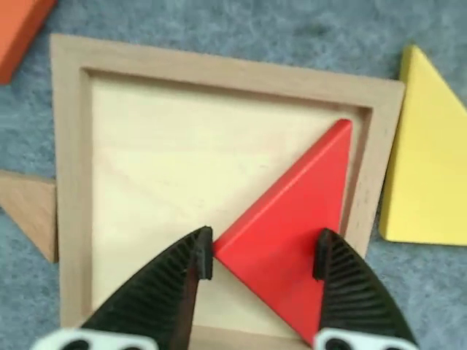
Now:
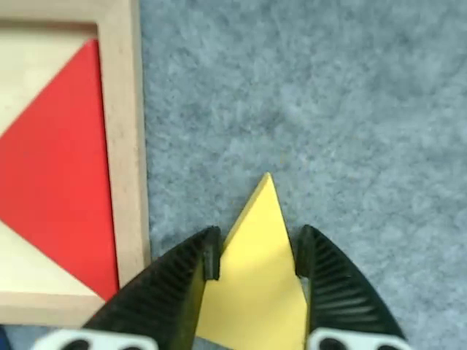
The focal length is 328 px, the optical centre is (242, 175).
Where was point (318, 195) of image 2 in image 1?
out of view
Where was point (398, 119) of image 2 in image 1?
out of view
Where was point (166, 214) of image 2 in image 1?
hidden
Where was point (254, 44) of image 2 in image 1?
out of view
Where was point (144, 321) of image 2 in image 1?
on the gripper
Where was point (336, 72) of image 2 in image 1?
out of view
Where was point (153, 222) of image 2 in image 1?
hidden
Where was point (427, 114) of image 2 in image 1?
out of view
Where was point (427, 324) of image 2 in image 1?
out of view
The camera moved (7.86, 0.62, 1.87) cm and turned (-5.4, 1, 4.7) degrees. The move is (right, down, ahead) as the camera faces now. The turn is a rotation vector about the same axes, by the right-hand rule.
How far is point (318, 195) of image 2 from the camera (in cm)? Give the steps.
Same point in image 1: out of view, so can't triangulate
Estimated depth: about 11.7 cm
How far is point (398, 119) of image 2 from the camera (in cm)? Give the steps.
Same point in image 1: out of view, so can't triangulate
Estimated depth: about 10.8 cm
